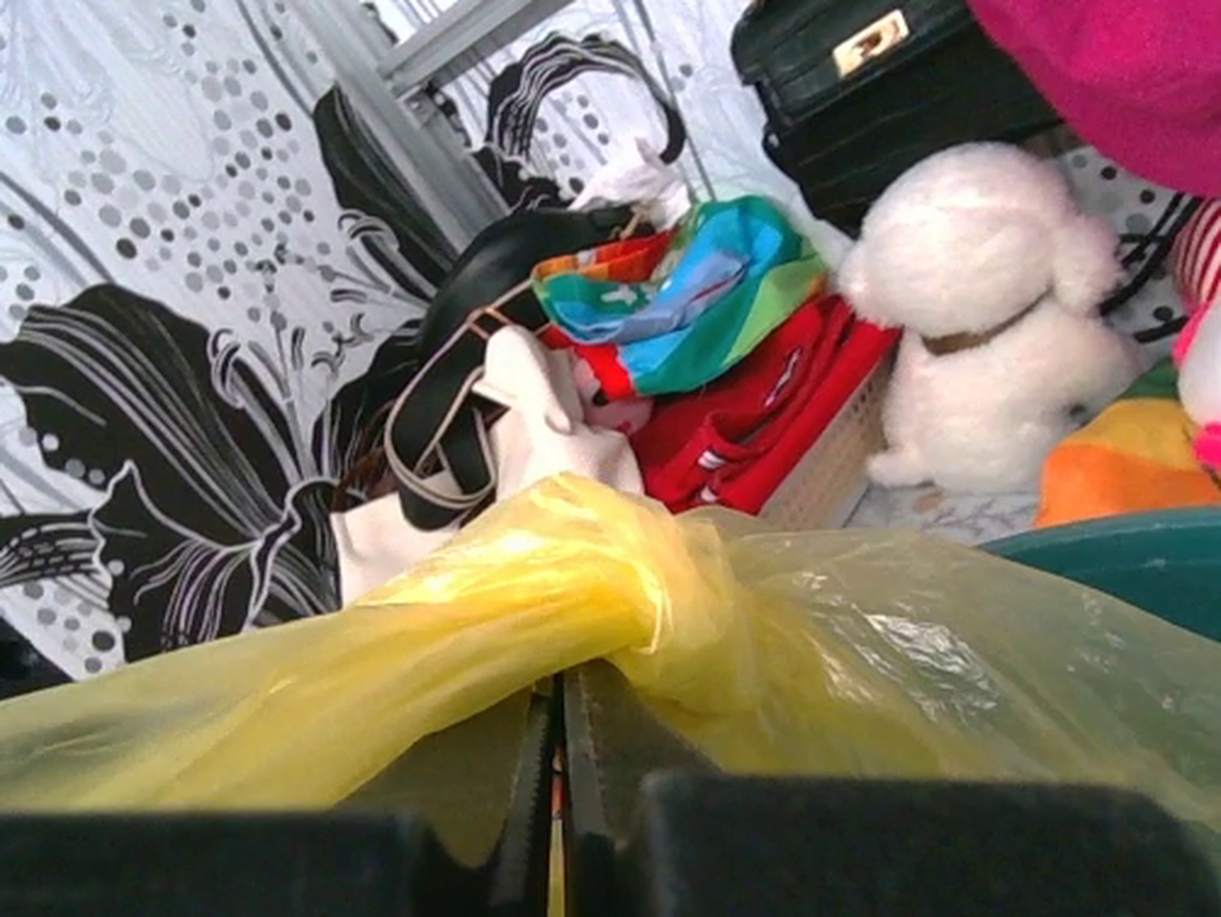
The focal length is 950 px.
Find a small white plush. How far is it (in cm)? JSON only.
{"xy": [978, 254], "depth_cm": 51.9}
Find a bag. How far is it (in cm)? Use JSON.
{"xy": [871, 69], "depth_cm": 53.0}
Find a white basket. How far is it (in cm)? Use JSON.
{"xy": [823, 490], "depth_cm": 62.2}
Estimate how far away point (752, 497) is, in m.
0.567
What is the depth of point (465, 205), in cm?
86.8
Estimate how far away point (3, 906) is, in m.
0.032
